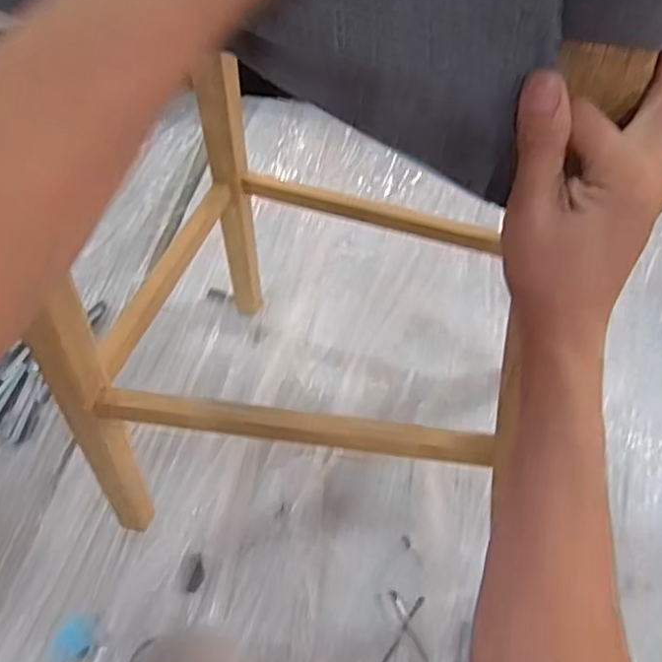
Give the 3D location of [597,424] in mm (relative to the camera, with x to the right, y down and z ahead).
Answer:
(126, 44, 306)

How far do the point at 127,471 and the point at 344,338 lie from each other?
0.374 meters

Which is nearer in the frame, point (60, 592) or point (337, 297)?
point (60, 592)

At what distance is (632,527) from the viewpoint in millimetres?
801

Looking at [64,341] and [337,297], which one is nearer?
[64,341]

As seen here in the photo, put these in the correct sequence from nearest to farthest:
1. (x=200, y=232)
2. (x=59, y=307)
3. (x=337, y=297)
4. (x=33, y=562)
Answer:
1. (x=59, y=307)
2. (x=200, y=232)
3. (x=33, y=562)
4. (x=337, y=297)

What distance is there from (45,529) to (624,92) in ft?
2.784

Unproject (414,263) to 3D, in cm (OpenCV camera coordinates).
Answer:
(13.2, -10.7, 102.2)

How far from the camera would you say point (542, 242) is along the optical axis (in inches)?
11.56

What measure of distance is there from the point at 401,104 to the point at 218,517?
0.661 meters

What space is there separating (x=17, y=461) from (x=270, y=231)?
0.496 m

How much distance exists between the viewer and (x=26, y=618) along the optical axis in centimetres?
82.7

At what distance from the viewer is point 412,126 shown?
0.314 meters

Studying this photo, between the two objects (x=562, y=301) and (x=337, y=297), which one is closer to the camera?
(x=562, y=301)

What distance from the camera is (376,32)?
28.6 centimetres

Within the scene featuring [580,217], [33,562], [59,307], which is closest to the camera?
[580,217]

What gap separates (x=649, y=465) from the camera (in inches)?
32.49

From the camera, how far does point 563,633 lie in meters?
0.300

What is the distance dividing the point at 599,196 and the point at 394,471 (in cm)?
63.9

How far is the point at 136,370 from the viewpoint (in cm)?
98.5

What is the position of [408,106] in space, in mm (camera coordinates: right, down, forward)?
(38, -109, 311)

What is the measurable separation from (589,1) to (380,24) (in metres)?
0.095

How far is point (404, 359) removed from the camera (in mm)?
937
